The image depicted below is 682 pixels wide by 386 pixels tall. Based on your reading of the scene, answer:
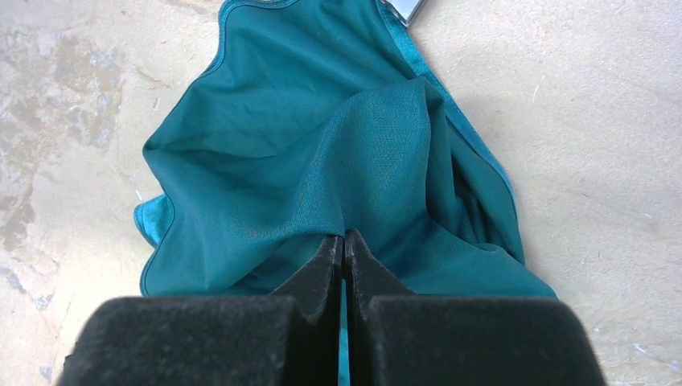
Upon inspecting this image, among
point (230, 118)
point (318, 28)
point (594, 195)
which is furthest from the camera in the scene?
point (230, 118)

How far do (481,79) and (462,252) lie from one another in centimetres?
9.9

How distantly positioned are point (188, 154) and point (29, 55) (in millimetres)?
185

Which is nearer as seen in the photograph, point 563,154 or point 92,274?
point 563,154

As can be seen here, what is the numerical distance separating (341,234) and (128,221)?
0.748ft

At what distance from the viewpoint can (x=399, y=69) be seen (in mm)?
208

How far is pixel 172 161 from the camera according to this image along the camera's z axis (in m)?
0.24

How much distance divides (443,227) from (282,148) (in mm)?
117

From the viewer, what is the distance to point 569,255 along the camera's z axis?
0.20m

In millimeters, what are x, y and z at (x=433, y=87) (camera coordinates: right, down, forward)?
(46, -59, 184)

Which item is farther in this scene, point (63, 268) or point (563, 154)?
point (63, 268)

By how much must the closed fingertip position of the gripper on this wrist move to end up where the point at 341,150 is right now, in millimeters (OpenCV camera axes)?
(-1, -38, 13)

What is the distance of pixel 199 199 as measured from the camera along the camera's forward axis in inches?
8.56

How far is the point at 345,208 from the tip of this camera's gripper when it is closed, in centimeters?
1.8

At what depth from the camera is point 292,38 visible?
216 mm

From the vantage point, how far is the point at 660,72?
0.17 metres

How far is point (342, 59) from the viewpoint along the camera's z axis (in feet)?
0.70

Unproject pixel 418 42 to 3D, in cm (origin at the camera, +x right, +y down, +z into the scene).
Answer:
(4.2, -9.3, 20.6)

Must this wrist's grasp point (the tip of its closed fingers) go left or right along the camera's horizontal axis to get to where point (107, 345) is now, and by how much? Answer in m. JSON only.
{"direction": "left", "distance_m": 0.020}

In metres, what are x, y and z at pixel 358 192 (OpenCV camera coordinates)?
(0.005, -0.003, 0.166)

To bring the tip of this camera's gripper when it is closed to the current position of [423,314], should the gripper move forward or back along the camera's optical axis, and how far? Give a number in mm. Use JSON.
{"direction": "back", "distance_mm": 117}

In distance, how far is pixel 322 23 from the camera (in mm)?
214

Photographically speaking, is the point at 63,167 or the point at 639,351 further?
the point at 63,167

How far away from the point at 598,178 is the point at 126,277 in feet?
1.13

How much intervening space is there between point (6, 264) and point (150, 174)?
0.20 meters

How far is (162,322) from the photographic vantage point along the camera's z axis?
0.107ft

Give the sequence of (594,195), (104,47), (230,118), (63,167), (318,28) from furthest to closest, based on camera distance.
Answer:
(63,167)
(104,47)
(230,118)
(318,28)
(594,195)
